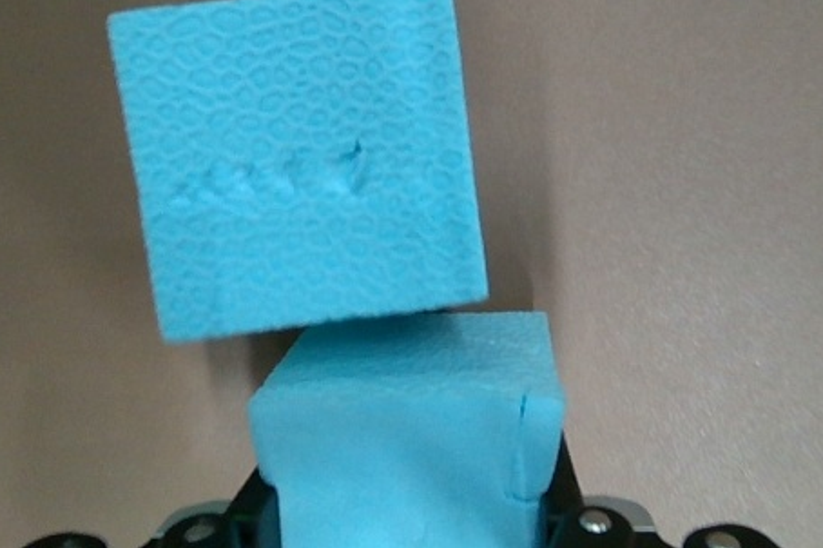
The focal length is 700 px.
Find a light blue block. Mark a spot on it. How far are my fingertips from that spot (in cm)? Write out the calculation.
Where the fingertips would meet: at (420, 460), depth ≈ 16.4 cm
Light blue block: at (300, 137), depth ≈ 12.8 cm
Forward = object depth - fingertip depth = 12.8 - 16.4 = -3.6 cm
Right of the fingertips ≈ -1.9 cm
Down from the fingertips ≈ -7.2 cm
Total distance = √(forward² + right² + down²) = √((-3.6)² + (-1.9)² + (-7.2)²) = 8.3 cm
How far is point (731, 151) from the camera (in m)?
0.182
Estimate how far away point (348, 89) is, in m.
0.127
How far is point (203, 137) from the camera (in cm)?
12.7
